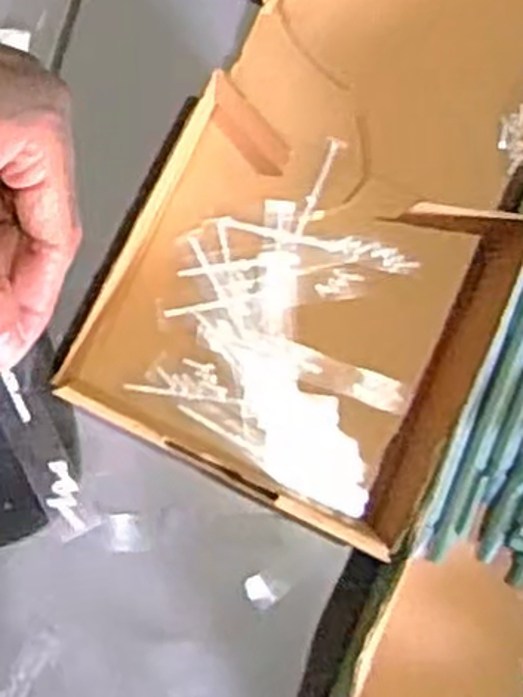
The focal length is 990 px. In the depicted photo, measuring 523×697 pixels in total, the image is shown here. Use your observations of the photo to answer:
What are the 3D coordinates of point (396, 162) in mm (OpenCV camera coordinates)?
(66, -91, 477)

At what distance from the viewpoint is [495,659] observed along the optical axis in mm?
474

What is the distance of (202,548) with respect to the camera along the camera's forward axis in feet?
1.52

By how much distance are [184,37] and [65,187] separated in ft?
0.64

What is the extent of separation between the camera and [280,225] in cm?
47.1

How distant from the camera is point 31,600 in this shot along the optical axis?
0.46m

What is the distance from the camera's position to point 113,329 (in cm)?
46.1

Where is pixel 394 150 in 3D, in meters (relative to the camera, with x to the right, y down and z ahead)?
(0.065, -0.097, 0.477)

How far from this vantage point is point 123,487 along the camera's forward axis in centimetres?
45.8

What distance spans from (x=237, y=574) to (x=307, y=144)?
0.658 feet

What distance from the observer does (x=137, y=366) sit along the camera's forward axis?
1.517ft

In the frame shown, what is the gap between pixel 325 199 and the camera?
1.552ft

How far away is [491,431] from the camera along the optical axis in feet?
1.52

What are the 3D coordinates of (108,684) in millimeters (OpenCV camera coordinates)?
(-67, 143, 456)
